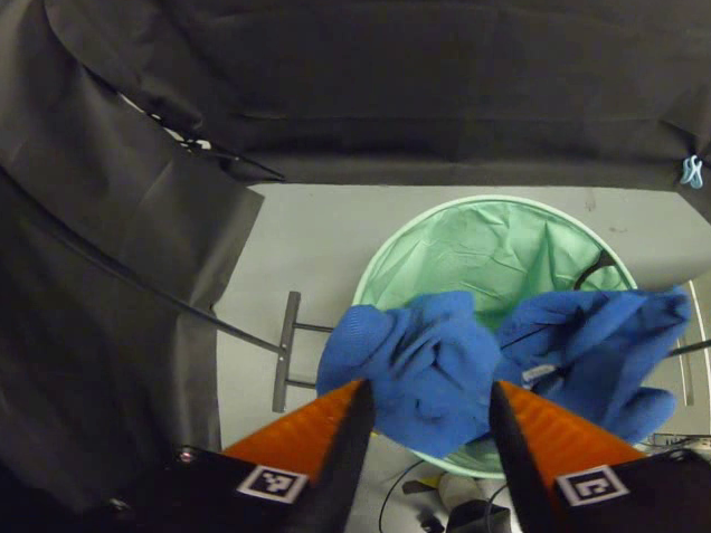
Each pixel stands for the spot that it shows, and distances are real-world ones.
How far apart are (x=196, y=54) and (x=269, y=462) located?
0.75 meters

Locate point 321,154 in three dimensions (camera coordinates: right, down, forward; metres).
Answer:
(-0.092, -0.304, 0.832)

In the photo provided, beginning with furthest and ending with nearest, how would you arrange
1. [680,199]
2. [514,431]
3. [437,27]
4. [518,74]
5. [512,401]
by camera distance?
[680,199], [518,74], [437,27], [512,401], [514,431]

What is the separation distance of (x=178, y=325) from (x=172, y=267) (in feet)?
0.52

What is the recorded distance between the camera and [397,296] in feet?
1.64

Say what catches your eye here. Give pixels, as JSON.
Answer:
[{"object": "round green mesh laundry hamper", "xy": [496, 246]}, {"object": "soft blue fleece garment", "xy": [441, 363]}]

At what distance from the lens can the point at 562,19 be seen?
1.348 ft

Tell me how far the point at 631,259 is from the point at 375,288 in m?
0.81

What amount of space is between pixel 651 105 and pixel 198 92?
105.9cm

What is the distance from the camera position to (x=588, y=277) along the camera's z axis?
16.34 inches

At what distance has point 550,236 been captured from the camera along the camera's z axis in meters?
0.45

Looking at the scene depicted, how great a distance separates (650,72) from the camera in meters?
0.47

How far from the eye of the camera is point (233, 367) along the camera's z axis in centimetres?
76.2

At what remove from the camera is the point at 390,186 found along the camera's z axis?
944 mm

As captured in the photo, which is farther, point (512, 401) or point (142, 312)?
point (142, 312)

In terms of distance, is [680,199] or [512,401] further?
[680,199]

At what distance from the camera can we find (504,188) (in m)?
0.90

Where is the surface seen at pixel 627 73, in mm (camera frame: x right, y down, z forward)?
(558, -471, 488)
